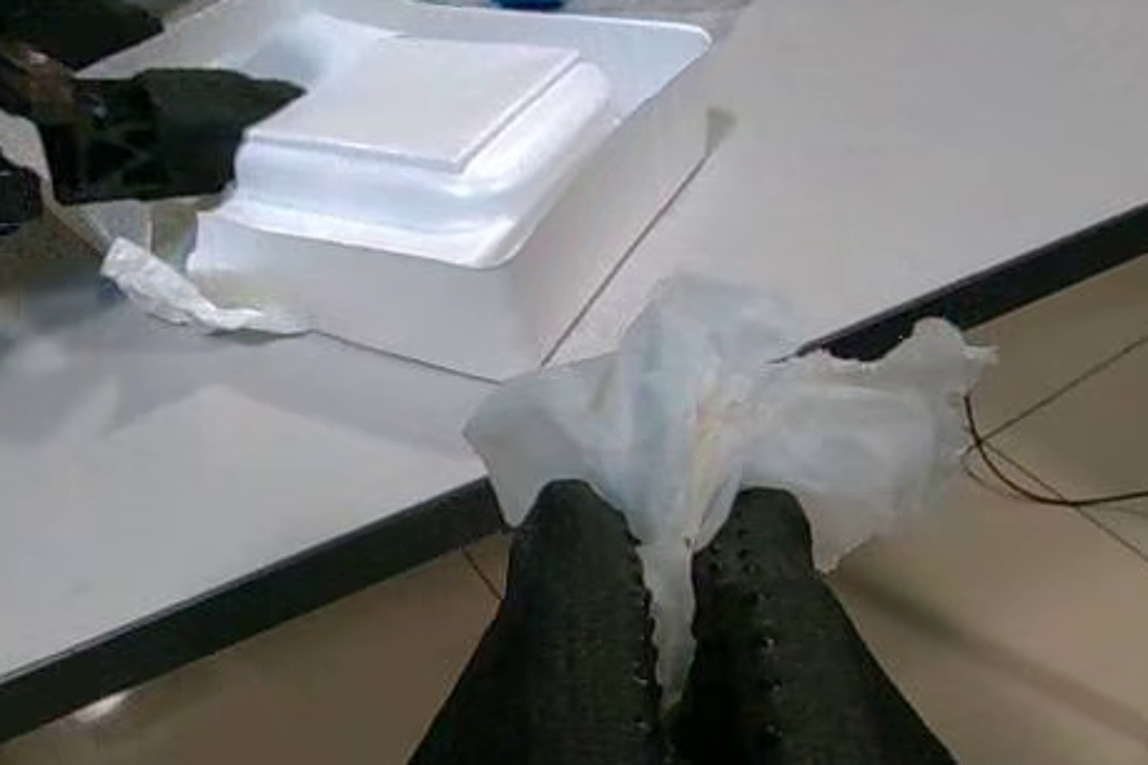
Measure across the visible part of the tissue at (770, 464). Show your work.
Actual size ≈ 3.0 cm
Opposite edges: (647, 306), (843, 557)
Size in the image = √((843 − 647)² + (557 − 306)²) = 318 px
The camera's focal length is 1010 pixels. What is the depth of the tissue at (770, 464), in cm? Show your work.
Distance = focal length × actual size ÷ size in the image = 1010 × 3.0 ÷ 318 = 9.5 cm
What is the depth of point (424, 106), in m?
0.241
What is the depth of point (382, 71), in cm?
26.0
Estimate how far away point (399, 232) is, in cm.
22.9
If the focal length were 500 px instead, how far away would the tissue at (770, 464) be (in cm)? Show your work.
Distance = focal length × actual size ÷ size in the image = 500 × 3.0 ÷ 318 = 4.7 cm
